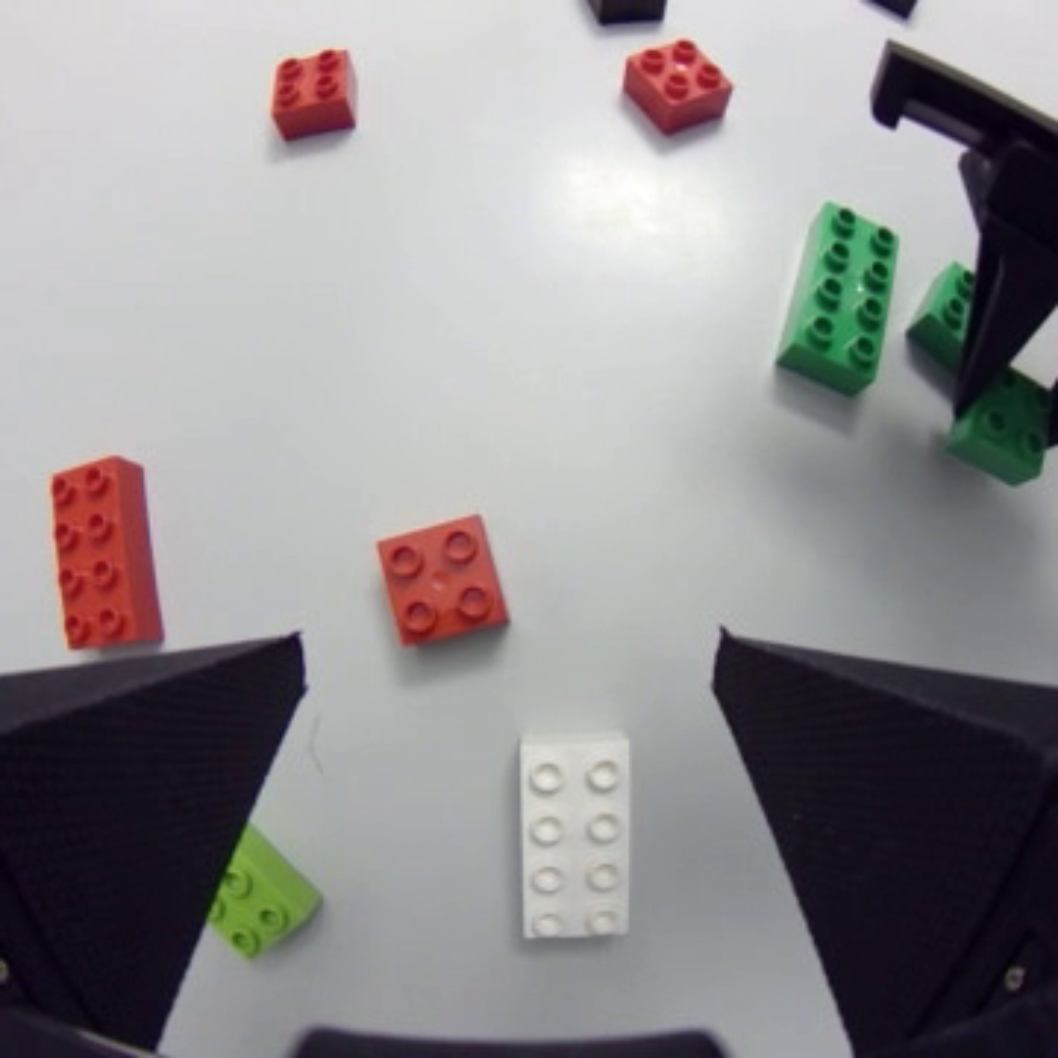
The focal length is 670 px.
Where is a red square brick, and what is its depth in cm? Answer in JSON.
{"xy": [439, 580], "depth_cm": 18.6}
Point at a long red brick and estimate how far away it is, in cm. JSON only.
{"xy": [101, 551], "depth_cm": 19.3}
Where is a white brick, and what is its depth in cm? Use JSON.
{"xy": [577, 836], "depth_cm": 17.0}
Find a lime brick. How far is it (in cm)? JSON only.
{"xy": [265, 891], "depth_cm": 16.9}
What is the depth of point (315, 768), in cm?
19.6
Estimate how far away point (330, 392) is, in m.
0.220
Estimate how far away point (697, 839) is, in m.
0.185
